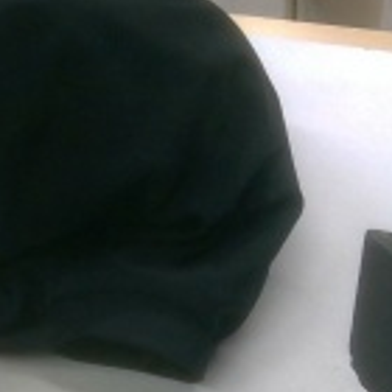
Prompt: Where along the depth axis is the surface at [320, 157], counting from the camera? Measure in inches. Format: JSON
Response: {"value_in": 14.8}

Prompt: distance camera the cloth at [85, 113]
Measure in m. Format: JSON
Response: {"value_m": 0.230}

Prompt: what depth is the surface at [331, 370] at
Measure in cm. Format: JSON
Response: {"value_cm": 24.6}

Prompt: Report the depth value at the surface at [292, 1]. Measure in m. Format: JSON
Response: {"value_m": 1.686}

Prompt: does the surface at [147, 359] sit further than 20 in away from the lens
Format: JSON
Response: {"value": false}

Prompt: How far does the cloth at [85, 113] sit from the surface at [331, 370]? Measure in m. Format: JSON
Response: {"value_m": 0.140}

